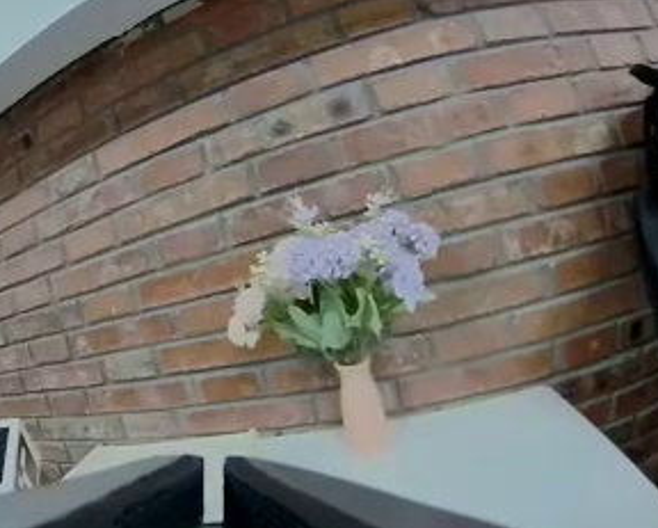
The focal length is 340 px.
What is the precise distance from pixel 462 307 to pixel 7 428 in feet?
1.754

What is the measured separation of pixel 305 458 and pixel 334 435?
6.1cm

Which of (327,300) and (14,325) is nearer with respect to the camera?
(327,300)

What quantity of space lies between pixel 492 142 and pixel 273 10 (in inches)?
14.09

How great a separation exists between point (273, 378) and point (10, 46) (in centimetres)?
64.5

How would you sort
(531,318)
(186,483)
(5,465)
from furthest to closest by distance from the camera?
1. (531,318)
2. (5,465)
3. (186,483)

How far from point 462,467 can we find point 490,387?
157 mm

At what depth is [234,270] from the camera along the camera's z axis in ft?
1.615

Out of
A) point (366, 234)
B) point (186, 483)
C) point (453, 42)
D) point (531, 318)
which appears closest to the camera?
point (186, 483)

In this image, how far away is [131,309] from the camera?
49.9 cm

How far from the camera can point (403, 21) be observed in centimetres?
45.5

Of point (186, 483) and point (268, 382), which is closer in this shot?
point (186, 483)

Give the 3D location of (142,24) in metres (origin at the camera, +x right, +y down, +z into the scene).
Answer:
(-0.272, -0.404, 0.446)

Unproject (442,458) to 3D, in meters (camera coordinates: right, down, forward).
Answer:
(0.152, 0.235, 0.408)

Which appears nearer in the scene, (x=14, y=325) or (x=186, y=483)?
(x=186, y=483)

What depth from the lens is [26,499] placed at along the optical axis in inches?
1.87

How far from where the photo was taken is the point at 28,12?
0.304 m

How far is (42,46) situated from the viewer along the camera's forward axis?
1.108 feet

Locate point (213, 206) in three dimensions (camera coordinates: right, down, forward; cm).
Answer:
(-16.5, -8.6, 48.2)

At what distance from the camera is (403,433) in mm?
478

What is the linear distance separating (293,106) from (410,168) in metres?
0.179

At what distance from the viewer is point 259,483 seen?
83mm

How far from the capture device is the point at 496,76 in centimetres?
46.5
